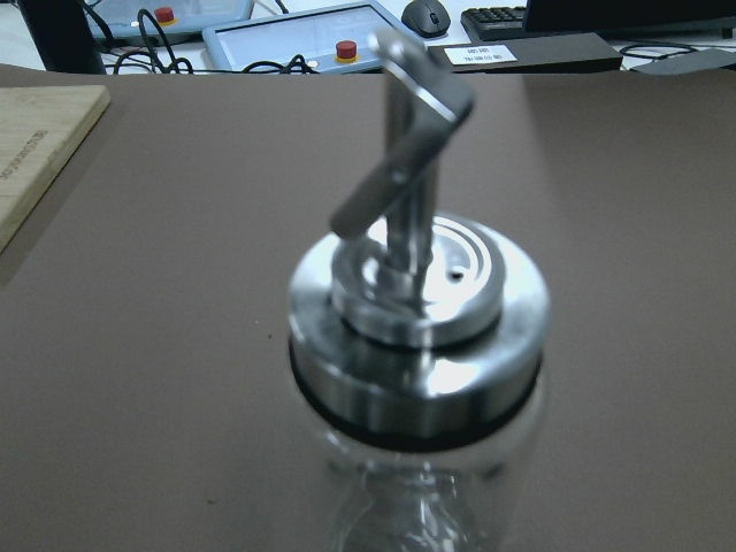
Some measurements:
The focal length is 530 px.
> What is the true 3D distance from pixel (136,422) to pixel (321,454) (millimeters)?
Approximately 96 millimeters
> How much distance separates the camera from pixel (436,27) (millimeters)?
Approximately 860 millimeters
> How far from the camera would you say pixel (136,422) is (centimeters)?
Approximately 26.6 centimeters
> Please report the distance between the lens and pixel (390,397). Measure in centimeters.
Approximately 10.2 centimeters
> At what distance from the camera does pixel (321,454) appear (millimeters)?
Approximately 251 millimeters
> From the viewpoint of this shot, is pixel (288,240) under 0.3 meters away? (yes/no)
No
